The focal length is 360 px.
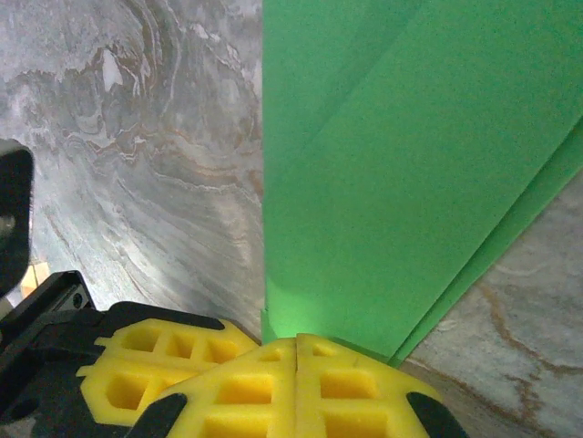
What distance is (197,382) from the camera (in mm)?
68

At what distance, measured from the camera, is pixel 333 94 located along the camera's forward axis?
8.3 centimetres

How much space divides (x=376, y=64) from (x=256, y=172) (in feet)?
0.158

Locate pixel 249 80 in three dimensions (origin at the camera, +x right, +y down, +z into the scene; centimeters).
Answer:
(-1.3, -4.0, 10.2)

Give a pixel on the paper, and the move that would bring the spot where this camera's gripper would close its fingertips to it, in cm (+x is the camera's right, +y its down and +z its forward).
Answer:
(410,164), offset (2.3, -4.7, -1.9)

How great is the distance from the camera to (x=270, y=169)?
10.4 centimetres

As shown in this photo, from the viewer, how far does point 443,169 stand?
0.069 metres

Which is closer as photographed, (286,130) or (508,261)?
(508,261)

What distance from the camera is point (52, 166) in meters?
0.277

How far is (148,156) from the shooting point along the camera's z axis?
156 mm

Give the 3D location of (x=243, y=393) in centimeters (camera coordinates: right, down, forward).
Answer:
(-1.0, 3.6, 7.3)

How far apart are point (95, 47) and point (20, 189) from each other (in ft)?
0.381

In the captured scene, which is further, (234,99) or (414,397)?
(234,99)

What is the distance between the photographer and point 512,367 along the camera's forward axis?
68 millimetres

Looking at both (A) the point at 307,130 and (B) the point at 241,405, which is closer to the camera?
(B) the point at 241,405

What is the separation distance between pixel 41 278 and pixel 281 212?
1.470 feet

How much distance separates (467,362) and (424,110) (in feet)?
0.174

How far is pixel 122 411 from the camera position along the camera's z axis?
86 millimetres
